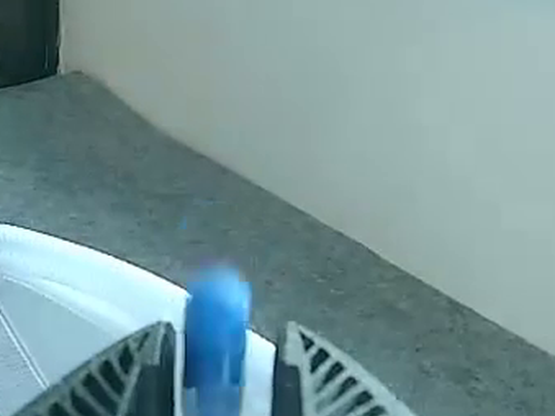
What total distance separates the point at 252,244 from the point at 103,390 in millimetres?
422

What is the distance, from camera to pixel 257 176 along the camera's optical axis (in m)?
0.598

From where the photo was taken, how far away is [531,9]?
412mm

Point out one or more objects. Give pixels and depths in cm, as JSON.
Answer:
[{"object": "cap", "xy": [216, 313], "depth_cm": 11.7}]

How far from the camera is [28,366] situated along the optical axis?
0.172 m

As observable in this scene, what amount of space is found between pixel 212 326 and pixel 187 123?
1.749 feet

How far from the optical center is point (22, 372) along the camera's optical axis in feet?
0.566

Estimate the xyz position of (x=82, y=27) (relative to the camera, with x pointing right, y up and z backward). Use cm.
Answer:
(-18.6, 17.3, -69.6)

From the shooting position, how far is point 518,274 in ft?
1.553

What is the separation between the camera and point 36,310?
0.548 feet

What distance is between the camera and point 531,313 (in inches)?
18.74

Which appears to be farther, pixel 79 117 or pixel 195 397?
pixel 79 117

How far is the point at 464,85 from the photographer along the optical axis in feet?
1.493

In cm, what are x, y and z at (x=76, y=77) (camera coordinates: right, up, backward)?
(-20.2, 13.1, -72.9)

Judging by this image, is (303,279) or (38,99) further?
(38,99)

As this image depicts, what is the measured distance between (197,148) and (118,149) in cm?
6.9

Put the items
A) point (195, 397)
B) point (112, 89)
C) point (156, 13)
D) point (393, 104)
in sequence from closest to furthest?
point (195, 397) → point (393, 104) → point (156, 13) → point (112, 89)

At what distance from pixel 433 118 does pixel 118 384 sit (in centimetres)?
39.6
